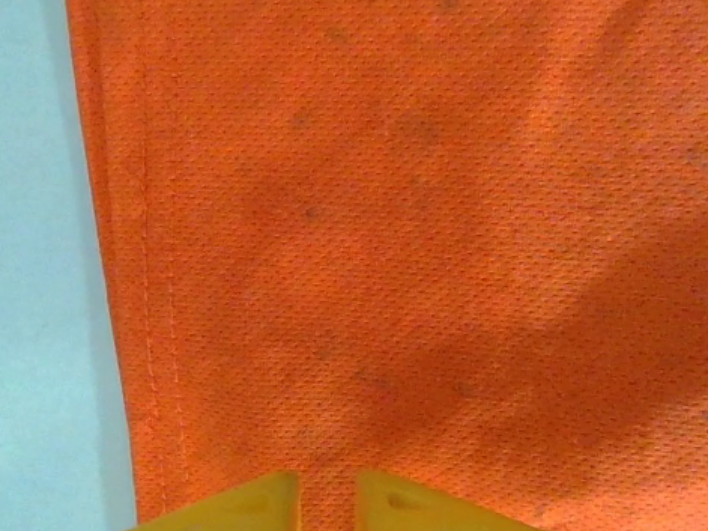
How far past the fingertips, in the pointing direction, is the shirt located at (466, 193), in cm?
2.9 cm

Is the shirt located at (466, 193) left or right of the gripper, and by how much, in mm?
right by 24 mm

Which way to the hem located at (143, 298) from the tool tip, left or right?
left

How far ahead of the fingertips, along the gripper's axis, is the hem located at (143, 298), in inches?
1.5 in

